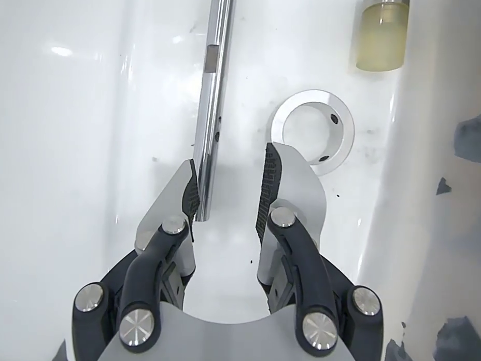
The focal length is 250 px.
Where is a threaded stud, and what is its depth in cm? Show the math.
Location: (382, 28)
Edges: (361, 14), (408, 19)
Span in the image = √((408 − 361)² + (19 − 14)²) = 47 px
True span ≈ 2.6 cm
Depth = focal length × true span / span in the image = 250 × 2.6 / 47 = 13.8 cm
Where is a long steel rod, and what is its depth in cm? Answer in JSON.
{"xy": [216, 63], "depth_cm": 14.3}
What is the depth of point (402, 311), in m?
0.139
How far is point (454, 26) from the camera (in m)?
0.123
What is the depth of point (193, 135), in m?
0.152
